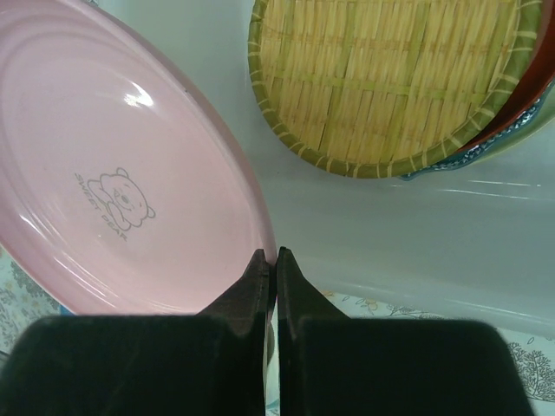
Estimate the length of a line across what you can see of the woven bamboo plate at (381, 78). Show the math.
Real size ≈ 16.5 cm
Edge pixels: (254, 89), (513, 89)
Size in pixels = 513 - 254 = 259 px
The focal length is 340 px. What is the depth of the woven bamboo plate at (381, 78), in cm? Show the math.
Depth = focal length × real size / size in pixels = 340 × 16.5 / 259 = 21.7 cm
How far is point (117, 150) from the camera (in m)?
0.16
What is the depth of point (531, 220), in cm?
24.7
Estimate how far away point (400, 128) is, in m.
0.22
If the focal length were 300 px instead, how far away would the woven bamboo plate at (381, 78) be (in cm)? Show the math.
Depth = focal length × real size / size in pixels = 300 × 16.5 / 259 = 19.1 cm
